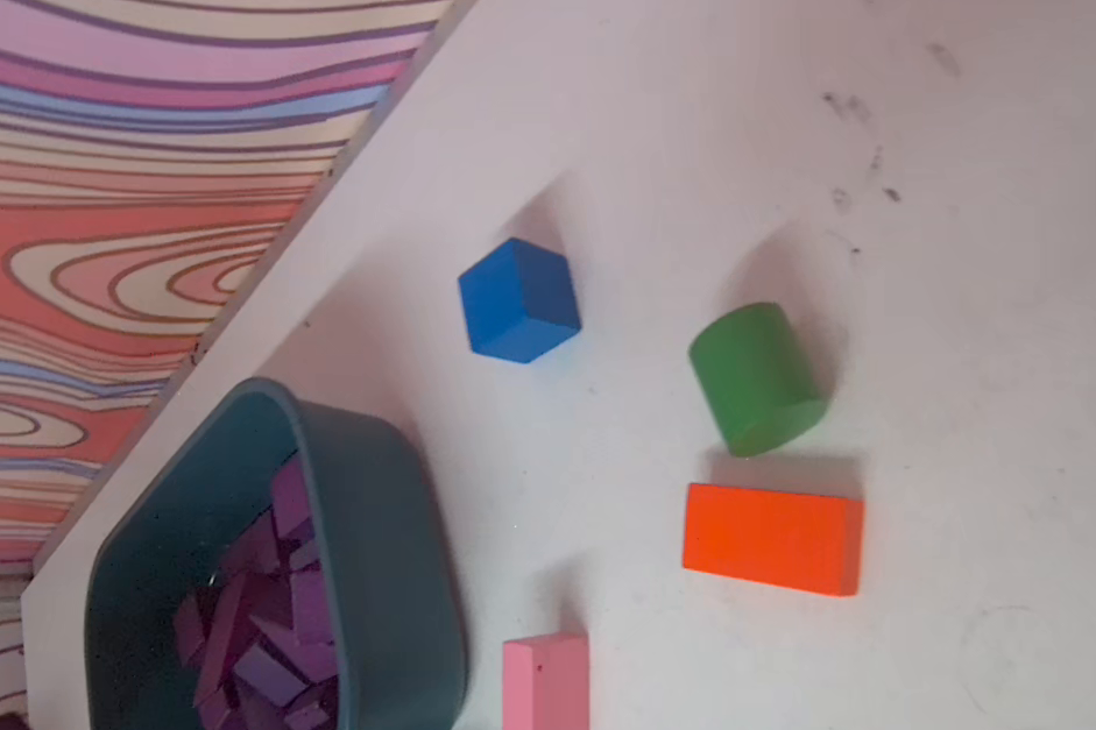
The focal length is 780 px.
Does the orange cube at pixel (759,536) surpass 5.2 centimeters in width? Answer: No.
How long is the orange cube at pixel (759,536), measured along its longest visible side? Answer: About 5.1 centimeters.
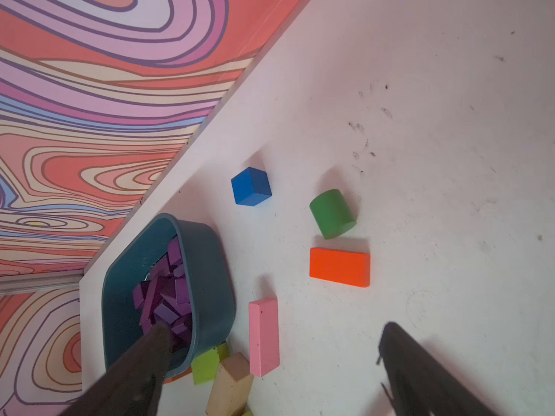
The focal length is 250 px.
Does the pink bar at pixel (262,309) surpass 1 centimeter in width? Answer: Yes.
